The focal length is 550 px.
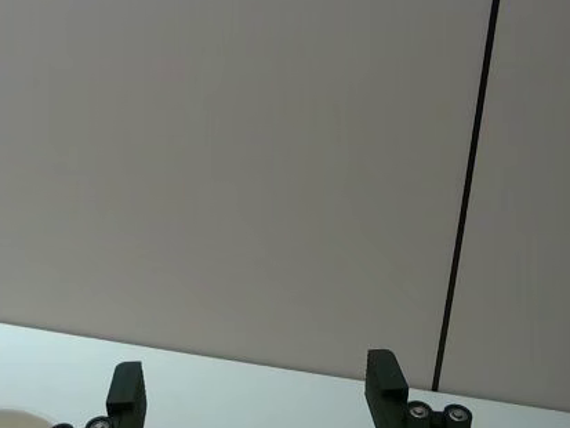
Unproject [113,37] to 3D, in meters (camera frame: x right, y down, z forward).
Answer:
(-0.121, -0.124, 0.374)

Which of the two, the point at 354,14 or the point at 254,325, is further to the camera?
the point at 254,325

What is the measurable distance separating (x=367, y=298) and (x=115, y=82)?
9.63 inches

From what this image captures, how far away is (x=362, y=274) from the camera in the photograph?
40.5 cm

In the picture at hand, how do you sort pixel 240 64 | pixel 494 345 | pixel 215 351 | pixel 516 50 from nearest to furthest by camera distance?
pixel 516 50 < pixel 240 64 < pixel 494 345 < pixel 215 351

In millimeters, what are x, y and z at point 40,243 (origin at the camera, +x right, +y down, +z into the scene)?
(-207, 25, 444)

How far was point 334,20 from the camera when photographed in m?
0.34

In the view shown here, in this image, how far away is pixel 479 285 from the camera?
392 mm

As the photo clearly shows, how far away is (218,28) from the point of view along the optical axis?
359mm

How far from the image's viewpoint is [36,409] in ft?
1.27

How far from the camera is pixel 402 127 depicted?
361mm

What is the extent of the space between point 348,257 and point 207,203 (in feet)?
0.36

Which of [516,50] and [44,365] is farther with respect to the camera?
[44,365]

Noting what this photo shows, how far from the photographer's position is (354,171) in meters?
0.38

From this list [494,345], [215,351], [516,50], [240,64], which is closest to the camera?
[516,50]

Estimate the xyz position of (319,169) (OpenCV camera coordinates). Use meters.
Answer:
(0.023, -0.031, 0.383)

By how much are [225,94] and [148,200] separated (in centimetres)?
10.4

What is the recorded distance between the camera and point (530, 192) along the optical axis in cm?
36.0

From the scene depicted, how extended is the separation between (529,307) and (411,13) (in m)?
0.22

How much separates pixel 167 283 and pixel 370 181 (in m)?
0.18

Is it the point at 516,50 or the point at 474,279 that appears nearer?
the point at 516,50

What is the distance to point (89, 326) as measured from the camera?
1.525 feet

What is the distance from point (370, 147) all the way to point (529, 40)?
0.363 feet
